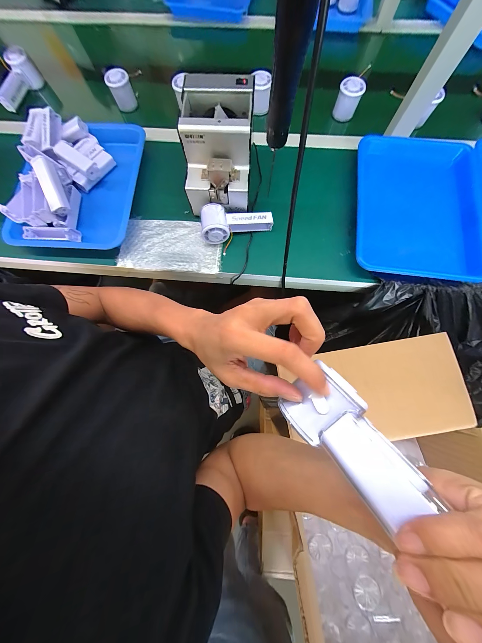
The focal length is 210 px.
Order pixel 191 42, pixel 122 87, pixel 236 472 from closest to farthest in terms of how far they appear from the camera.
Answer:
pixel 236 472 → pixel 122 87 → pixel 191 42

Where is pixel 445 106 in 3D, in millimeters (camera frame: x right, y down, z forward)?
(536, -563, 552)

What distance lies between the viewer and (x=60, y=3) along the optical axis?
0.753 m

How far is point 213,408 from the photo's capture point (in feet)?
1.233

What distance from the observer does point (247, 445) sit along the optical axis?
1.004 ft

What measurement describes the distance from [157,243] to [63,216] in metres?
0.215

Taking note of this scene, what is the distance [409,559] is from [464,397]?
0.450m

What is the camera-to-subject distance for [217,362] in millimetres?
196

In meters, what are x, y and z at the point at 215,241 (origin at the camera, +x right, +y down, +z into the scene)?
(-0.054, -0.170, 0.447)

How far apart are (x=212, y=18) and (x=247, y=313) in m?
1.016

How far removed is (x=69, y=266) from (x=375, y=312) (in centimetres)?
72.7

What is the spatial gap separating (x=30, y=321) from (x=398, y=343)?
1.929ft

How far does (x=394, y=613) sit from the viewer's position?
46.1cm

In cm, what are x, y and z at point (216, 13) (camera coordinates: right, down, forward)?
(-7.2, -90.7, 62.1)

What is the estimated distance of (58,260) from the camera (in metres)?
0.471

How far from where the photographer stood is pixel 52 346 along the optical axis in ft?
0.731

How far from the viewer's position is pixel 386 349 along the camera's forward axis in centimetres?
42.8

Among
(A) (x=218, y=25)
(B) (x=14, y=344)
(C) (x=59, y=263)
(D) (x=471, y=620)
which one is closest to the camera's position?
(D) (x=471, y=620)

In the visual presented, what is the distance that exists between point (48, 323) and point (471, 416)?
0.688 m

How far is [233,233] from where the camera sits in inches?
17.92

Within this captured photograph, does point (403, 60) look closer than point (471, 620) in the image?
No

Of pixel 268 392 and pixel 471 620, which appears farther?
pixel 268 392

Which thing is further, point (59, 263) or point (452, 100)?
point (452, 100)
